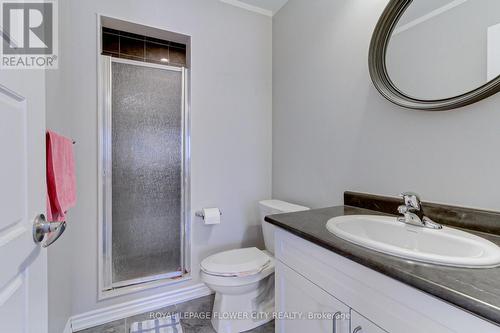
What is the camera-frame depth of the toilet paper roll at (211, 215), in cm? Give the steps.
Opposite edges: (202, 214), (220, 214)
Physical size parallel to the image plane ≈ 14.8 cm
Size in pixels = 220 − 202 = 18 px
Focal length ≈ 230 px
Depth = focal length × physical size ÷ size in pixels = 230 × 14.8 ÷ 18 = 189.1 cm
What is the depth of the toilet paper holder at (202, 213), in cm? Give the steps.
Opposite edges: (194, 214), (220, 210)
Physical size parallel to the image plane ≈ 21.8 cm
Size in pixels = √((220 − 194)² + (214 − 210)²) = 26 px
Depth = focal length × physical size ÷ size in pixels = 230 × 21.8 ÷ 26 = 192.8 cm
